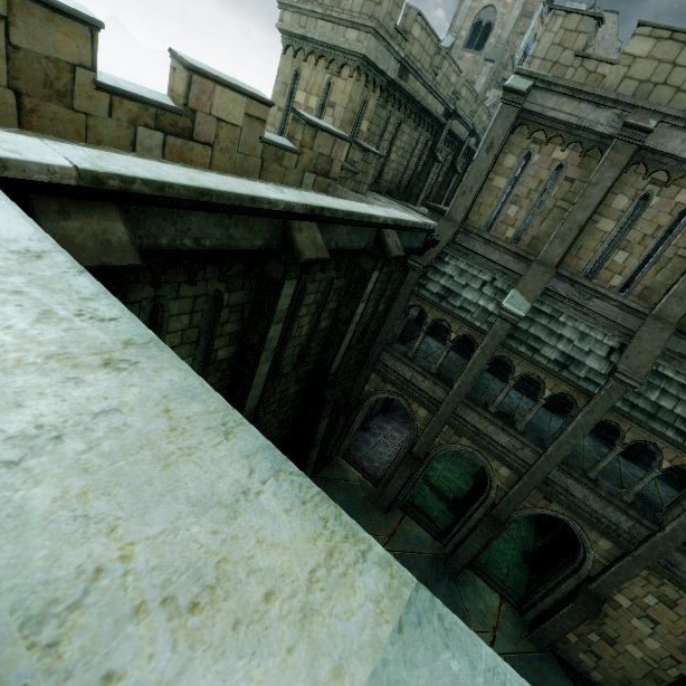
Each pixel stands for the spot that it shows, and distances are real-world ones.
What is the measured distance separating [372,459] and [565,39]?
1591cm

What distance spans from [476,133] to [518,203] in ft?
39.5

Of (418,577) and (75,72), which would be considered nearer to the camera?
(75,72)

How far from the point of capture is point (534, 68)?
986cm

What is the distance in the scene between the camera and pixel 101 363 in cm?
135

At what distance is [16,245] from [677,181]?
42.0ft

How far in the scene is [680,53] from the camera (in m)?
8.30

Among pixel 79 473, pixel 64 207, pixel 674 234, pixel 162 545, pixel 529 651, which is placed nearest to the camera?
pixel 162 545

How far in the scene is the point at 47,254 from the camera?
184cm

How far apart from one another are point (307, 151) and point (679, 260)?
10388 millimetres

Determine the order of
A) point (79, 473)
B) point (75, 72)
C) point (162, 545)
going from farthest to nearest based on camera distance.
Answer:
1. point (75, 72)
2. point (79, 473)
3. point (162, 545)

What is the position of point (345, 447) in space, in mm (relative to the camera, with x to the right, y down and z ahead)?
(122, 4578, 15615)

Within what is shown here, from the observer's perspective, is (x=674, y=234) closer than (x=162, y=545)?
No

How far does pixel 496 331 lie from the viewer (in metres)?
10.7

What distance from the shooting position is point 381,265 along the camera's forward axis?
29.5ft

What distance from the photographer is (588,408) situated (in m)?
9.77

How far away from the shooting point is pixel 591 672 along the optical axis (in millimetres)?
11357

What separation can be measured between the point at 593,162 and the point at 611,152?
18.8 inches

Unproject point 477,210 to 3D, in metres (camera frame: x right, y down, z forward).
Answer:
(4.37, -4.29, 11.61)

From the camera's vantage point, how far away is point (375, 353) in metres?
13.1

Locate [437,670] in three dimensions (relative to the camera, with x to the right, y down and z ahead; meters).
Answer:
(0.24, 0.83, 0.90)

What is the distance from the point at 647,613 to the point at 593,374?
7.08 meters

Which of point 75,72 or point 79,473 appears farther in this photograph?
point 75,72
